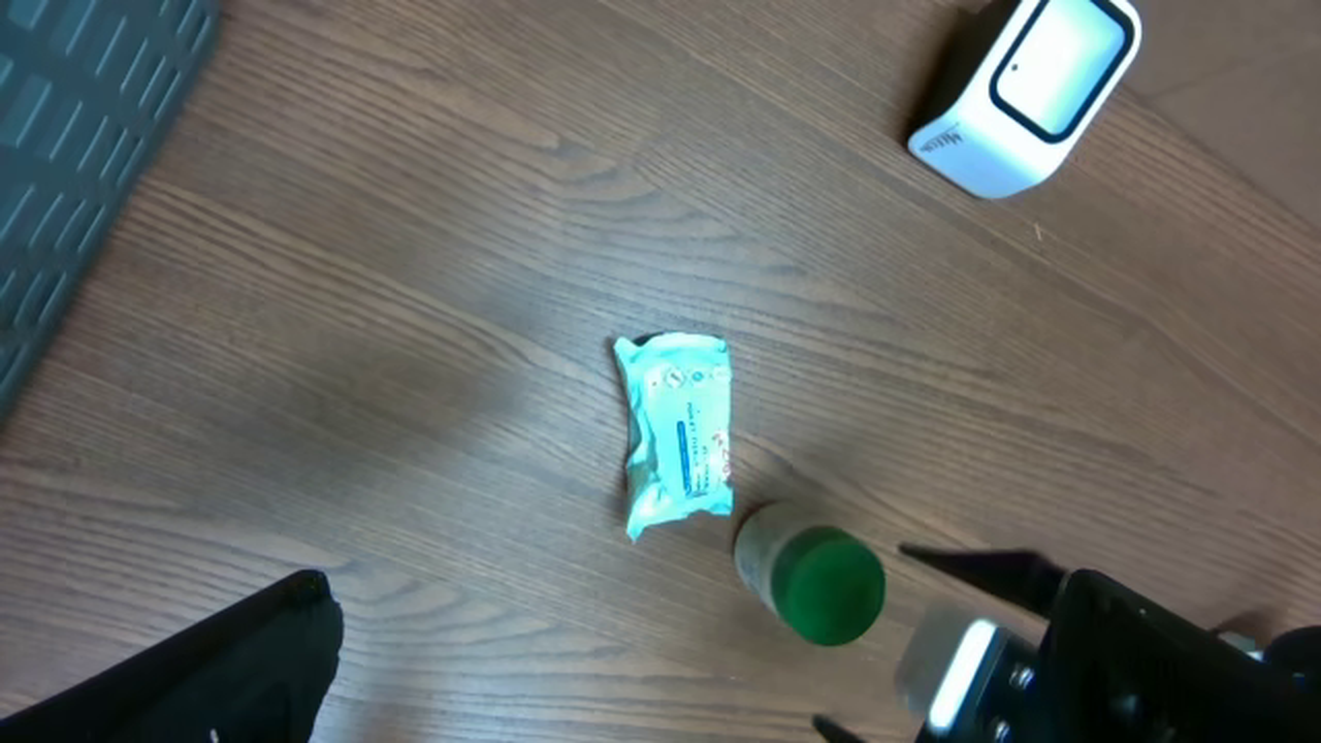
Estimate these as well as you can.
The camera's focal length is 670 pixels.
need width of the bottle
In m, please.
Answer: 0.061 meters
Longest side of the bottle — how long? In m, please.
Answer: 0.100 meters
